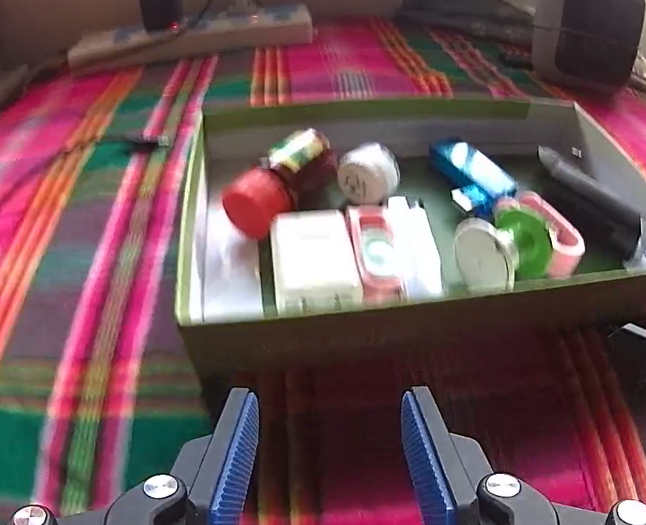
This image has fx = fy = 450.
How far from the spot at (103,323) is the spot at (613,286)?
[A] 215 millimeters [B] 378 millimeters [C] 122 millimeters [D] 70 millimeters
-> A
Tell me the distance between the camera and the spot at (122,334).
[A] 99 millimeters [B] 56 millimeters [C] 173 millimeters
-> C
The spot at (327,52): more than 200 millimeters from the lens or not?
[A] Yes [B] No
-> A
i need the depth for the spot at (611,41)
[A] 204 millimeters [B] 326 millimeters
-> B
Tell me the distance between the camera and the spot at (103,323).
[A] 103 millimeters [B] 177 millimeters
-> B
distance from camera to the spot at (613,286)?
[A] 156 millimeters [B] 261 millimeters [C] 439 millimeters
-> A
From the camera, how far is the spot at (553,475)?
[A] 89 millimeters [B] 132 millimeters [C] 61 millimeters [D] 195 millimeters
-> B
